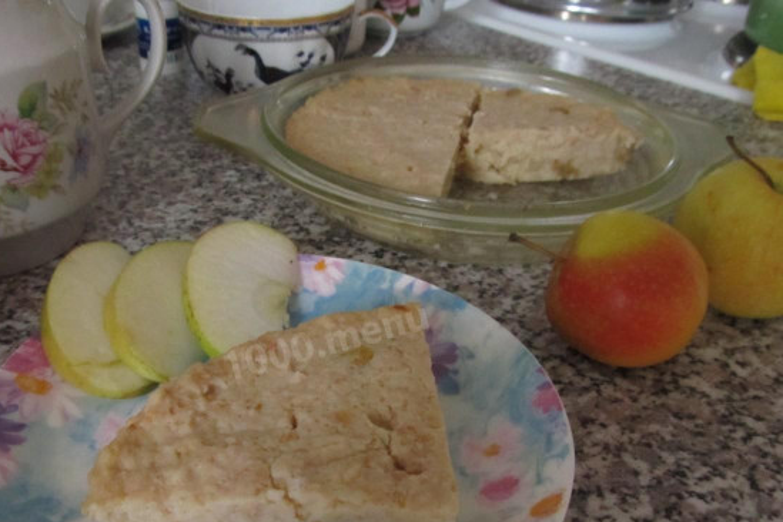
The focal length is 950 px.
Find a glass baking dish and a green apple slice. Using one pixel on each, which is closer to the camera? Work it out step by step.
Glass baking dish: pixel (468, 201), depth ≈ 45.5 cm
Green apple slice: pixel (86, 323), depth ≈ 37.9 cm
Compare the depths: 37.9 < 45.5
Closer to the camera: green apple slice
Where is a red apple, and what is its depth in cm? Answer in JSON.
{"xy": [628, 290], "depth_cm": 38.3}
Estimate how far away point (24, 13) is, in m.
0.381
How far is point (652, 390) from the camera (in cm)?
39.9
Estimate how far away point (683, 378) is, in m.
0.406
